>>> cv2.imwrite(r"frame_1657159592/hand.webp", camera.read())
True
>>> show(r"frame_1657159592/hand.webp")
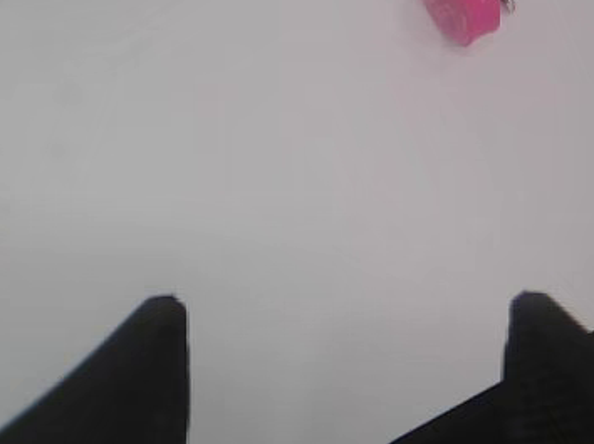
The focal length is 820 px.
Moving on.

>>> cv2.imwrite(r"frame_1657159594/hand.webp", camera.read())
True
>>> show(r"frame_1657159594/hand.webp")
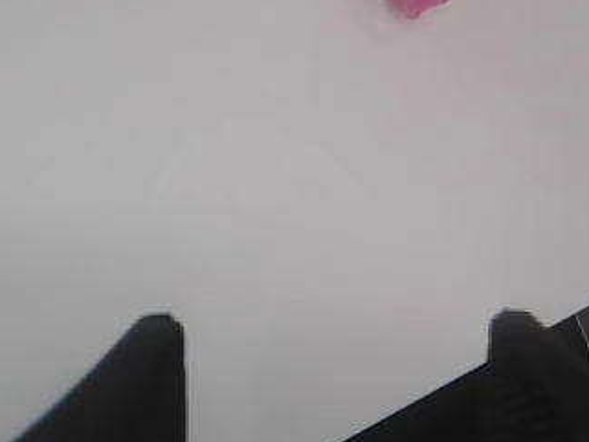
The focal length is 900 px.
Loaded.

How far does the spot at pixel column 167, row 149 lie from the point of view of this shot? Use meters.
Approximately 0.364 m.

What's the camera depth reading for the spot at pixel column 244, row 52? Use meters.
Approximately 0.370 m.

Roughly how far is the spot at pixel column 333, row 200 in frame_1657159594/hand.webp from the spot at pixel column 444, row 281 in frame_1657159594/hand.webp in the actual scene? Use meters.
Approximately 0.061 m.

